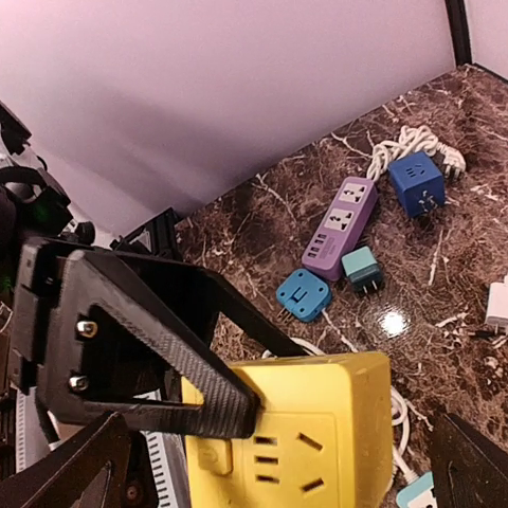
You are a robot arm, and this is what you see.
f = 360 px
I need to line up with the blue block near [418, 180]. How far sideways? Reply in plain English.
The lateral move that lines the hand up with the blue block near [418, 180] is 17.7 cm to the right.
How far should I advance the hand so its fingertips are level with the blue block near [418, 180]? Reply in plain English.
The axial distance from the jaws to the blue block near [418, 180] is 37.6 cm.
